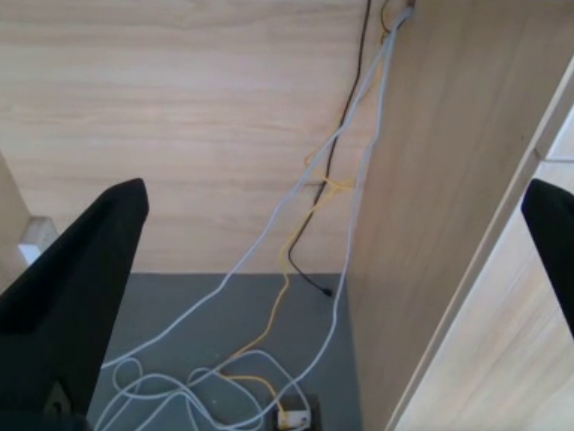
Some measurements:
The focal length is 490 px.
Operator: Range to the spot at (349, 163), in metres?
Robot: Approximately 1.014 metres
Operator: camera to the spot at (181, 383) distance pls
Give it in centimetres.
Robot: Approximately 110.8 centimetres
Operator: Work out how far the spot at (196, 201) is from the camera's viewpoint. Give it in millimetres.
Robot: Approximately 1105 millimetres
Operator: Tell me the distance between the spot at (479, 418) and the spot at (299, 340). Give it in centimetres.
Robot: Approximately 48.1 centimetres
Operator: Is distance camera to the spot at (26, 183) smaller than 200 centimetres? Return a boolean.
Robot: True
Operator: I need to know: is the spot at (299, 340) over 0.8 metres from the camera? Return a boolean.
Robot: True
